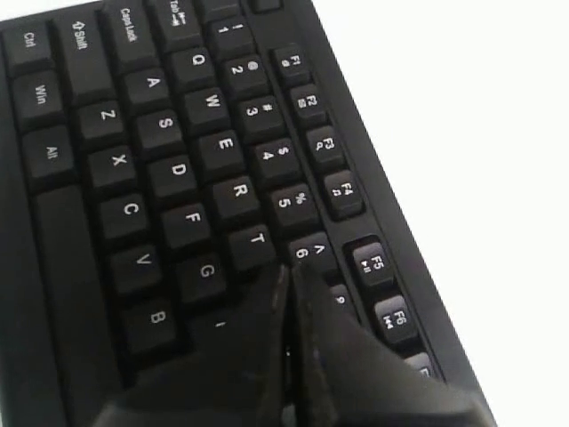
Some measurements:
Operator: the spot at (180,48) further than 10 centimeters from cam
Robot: Yes
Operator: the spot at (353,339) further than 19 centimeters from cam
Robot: No
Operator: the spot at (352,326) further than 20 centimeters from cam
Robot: No
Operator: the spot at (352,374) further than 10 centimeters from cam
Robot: No
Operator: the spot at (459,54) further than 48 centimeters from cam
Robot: No
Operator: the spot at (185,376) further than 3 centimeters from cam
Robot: Yes
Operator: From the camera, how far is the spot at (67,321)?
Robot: 13.8 centimeters
